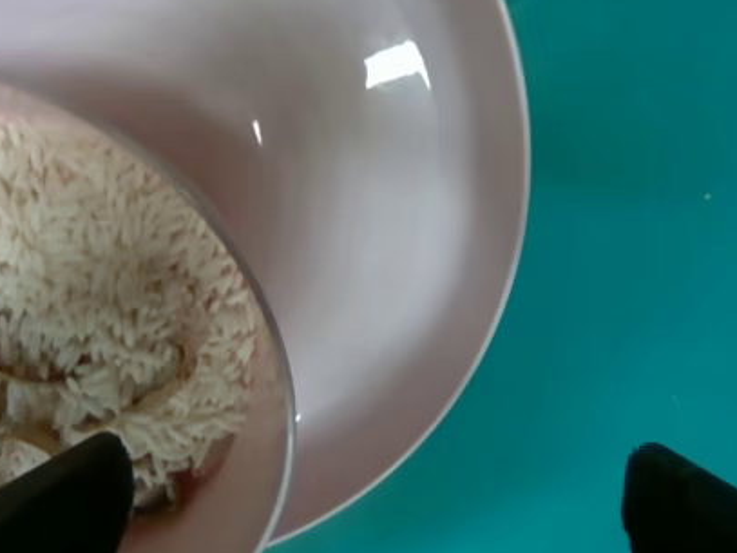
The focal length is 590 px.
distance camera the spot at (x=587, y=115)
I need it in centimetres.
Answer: 14.0
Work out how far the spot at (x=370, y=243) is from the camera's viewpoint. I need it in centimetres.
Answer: 14.1
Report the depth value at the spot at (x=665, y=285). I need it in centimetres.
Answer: 15.5
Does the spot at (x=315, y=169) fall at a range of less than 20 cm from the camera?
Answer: Yes.
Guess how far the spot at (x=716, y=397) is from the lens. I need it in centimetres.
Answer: 16.6
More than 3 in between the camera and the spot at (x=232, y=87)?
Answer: Yes.
